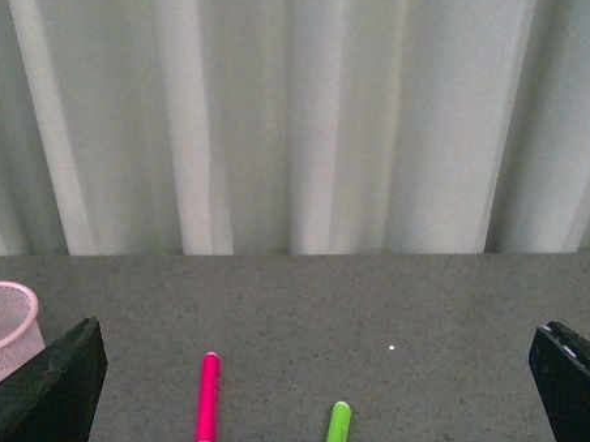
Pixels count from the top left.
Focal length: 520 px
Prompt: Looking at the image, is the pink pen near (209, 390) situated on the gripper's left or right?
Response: left

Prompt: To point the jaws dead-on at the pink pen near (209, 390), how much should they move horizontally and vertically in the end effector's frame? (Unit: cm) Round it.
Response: 6 cm to the left, then 27 cm down

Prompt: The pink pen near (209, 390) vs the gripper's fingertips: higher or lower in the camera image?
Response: lower

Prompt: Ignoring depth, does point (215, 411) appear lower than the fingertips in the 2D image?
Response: yes

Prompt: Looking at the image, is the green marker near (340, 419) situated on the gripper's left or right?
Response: right

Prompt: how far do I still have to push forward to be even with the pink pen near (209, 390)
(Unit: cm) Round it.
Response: approx. 23 cm

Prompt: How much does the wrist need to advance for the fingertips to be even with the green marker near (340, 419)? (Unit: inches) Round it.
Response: approx. 8 in

